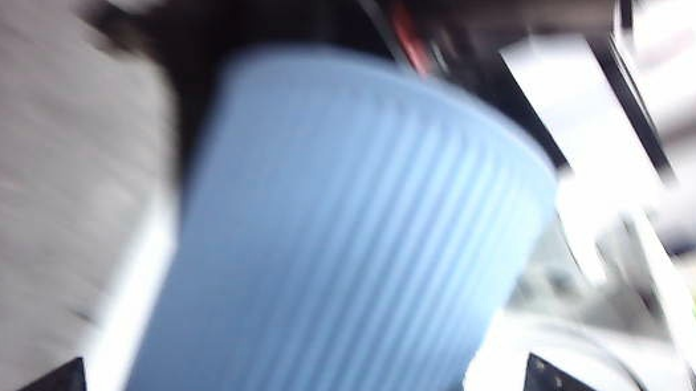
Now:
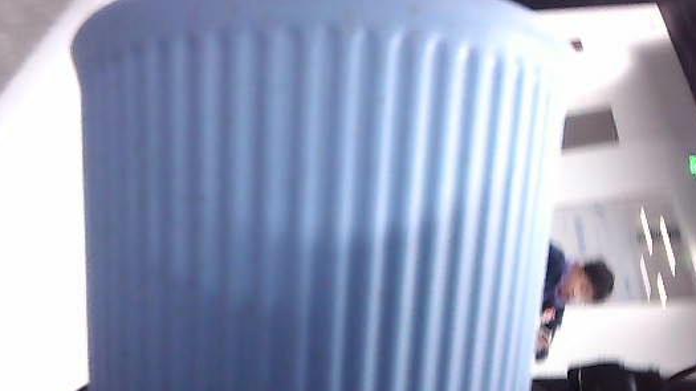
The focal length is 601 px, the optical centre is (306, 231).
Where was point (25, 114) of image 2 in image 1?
[162, 228]
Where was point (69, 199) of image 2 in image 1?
hidden
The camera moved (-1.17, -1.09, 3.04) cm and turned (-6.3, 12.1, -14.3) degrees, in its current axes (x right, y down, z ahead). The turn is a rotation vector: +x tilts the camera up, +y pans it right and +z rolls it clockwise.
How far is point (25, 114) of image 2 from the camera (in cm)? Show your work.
Match in image 1: (162, 228)
Lens distortion: small
Without the rotation = (162, 228) rotated by (6.3, -12.1, 14.3) degrees = (32, 104)
Shift in y = 104 - 114 = -10 px
Pixels from centre = 104 - 231 = -127 px
Depth = (focal length · move down - pixels from centre · move ahead) / shift = (601 · (-1.09) - (-127) · 3.04) / (-10) = (-655.09 - (-386.08)) / (-10) = -269.01 / (-10) = 26.9 cm
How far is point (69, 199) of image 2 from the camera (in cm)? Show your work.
Match in image 1: hidden, so can't triangulate
Depth ≈ 28.3 cm
